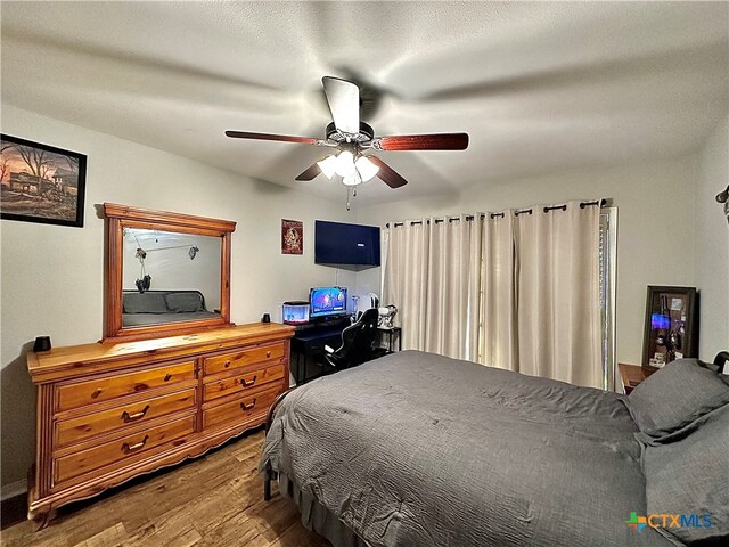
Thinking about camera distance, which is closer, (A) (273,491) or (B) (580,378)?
(A) (273,491)

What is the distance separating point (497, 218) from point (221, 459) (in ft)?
11.2

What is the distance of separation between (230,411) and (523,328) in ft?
9.38

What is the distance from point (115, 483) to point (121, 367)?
0.72 m

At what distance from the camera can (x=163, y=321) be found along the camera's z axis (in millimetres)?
2510

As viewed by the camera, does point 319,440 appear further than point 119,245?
No

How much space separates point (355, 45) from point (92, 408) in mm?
2491

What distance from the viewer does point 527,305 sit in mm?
2986

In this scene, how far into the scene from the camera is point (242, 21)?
1.18m

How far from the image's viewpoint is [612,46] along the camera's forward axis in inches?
49.4

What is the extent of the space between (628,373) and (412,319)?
6.91 ft

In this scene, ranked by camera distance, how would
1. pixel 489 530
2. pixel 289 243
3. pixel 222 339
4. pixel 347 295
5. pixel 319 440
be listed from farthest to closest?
pixel 347 295 > pixel 289 243 > pixel 222 339 > pixel 319 440 > pixel 489 530

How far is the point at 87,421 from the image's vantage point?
1776 mm

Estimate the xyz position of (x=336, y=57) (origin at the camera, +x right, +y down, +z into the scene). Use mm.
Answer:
(-130, -1003, 1368)

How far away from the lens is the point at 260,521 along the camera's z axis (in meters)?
1.71

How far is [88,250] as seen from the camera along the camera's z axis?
213cm

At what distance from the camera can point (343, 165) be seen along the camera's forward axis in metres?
1.83

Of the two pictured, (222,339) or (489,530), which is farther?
(222,339)

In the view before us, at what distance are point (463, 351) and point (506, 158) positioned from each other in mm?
2086

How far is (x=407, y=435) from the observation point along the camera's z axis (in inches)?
51.8

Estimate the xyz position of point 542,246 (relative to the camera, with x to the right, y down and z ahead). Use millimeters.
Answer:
(1768, -265, 2920)

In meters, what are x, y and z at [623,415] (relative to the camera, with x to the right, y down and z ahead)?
(1.36, 0.75, 1.55)

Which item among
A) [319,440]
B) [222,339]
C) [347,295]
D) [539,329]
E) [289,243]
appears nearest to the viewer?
[319,440]
